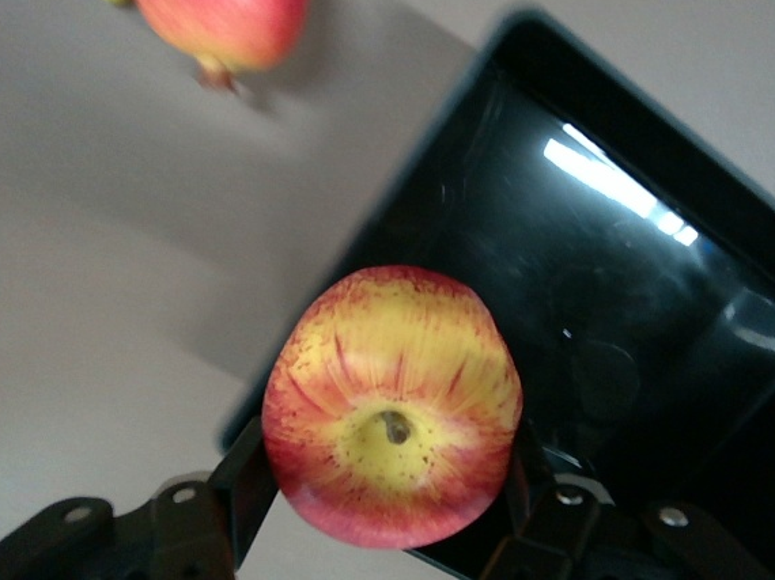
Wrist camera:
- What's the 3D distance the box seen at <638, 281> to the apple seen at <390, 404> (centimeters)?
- around 25.5 centimeters
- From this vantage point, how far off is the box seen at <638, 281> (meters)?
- around 0.336 meters
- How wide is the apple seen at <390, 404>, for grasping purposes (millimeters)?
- around 65 millimeters
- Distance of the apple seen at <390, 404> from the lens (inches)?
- around 5.0 inches
